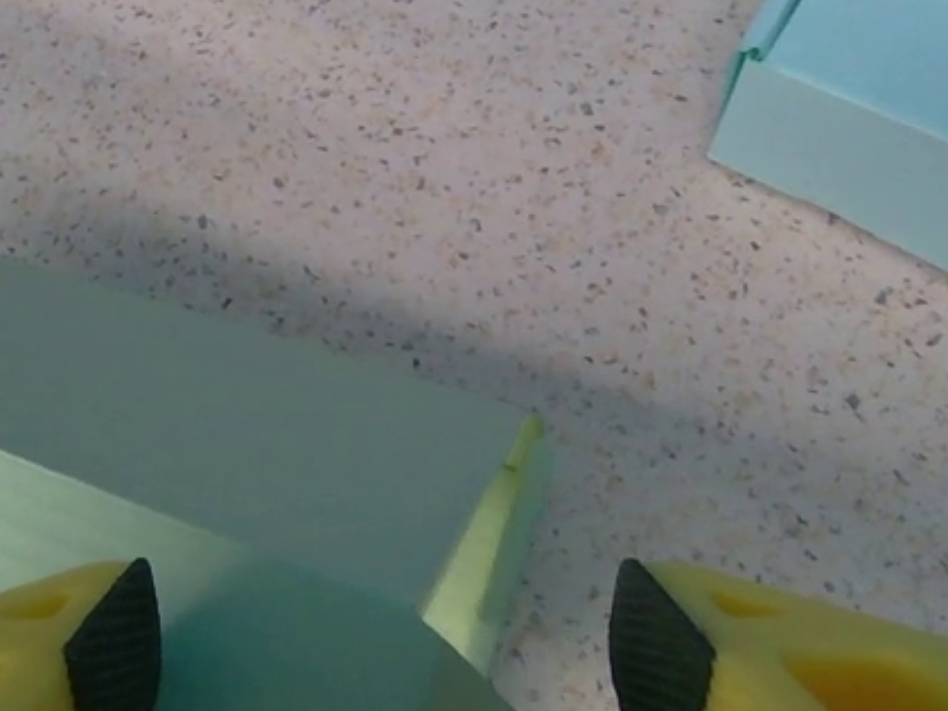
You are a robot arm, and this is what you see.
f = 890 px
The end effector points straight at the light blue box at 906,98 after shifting 13 cm right and 2 cm up.
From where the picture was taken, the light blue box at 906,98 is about 21 cm away.
